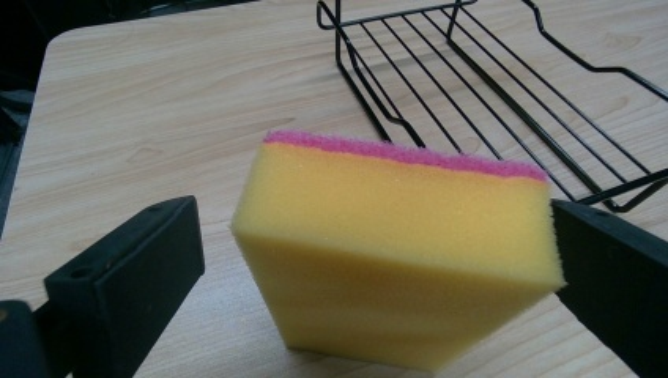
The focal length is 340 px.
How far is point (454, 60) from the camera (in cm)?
29.1
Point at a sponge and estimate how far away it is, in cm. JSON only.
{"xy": [396, 237], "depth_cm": 7.1}
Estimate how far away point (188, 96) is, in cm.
25.8
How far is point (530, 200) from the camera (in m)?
0.077
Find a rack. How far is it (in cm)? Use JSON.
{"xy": [426, 60], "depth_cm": 29.0}
